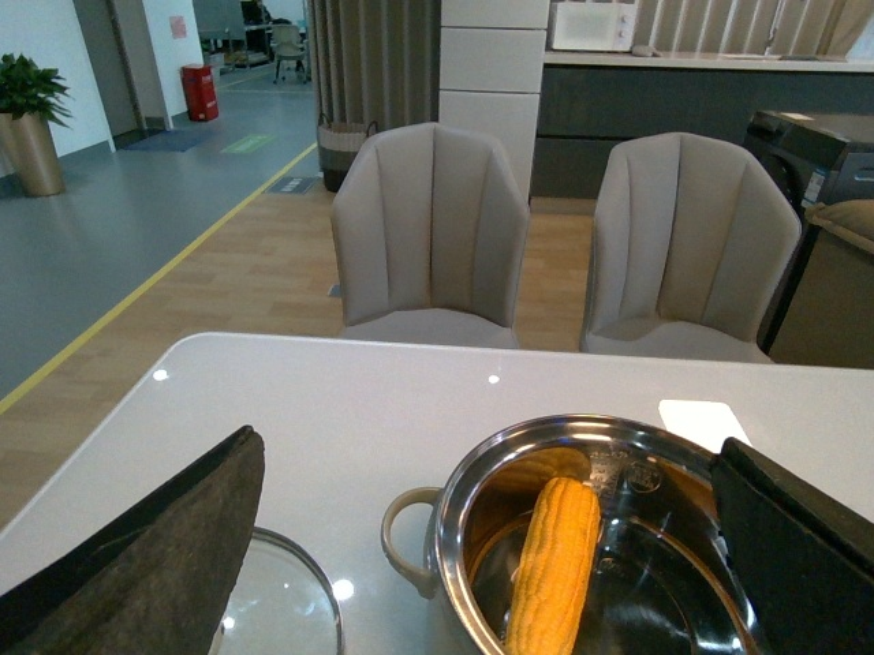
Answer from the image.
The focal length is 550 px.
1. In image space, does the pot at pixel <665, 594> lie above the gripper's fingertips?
Nope
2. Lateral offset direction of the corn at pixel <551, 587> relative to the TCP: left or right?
Right
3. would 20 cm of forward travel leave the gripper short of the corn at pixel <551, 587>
Nope
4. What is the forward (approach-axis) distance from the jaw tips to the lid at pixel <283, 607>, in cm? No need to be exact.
Approximately 20 cm
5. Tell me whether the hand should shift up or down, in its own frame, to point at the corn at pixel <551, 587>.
Down
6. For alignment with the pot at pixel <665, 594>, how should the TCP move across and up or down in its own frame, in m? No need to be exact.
Right 0.17 m; down 0.31 m
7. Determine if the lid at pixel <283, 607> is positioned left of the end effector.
Yep
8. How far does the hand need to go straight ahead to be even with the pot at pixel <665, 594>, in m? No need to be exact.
Approximately 0.18 m
